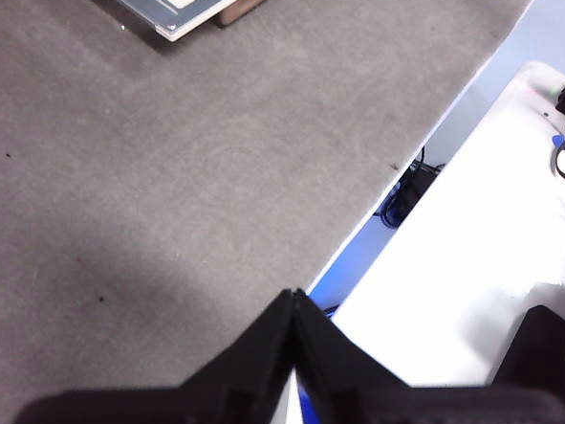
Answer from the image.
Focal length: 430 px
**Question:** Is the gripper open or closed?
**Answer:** It looks closed

**Question:** Which is the more distant of the spot at pixel column 194, row 173 and the spot at pixel column 89, row 1? Return JSON.
**Answer:** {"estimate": "spot at pixel column 89, row 1"}

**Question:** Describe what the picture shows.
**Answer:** A view from above of a grey-brown speckled surface beside a white surface, with a dark gripper at the bottom, black cables in the gap between the surfaces, and part of a light-coloured flat object at the top.

**Question:** Length of the straight line joining the spot @ column 171, row 158 and the spot at pixel column 162, row 235, in centimetres? No need to be exact. Return JSON.
**Answer:** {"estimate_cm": 7}

**Question:** If I'm looking through this camera, how far away is the spot @ column 171, row 158, in centimetres? No need to be exact. Return JSON.
**Answer:** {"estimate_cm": 38}

**Question:** the spot at pixel column 62, row 20 further from lens than the spot at pixel column 162, row 235
Return JSON.
**Answer:** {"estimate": true}

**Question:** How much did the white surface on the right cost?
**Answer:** Can't tell from the photo

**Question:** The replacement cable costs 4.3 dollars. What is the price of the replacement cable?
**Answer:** 4.3 dollars

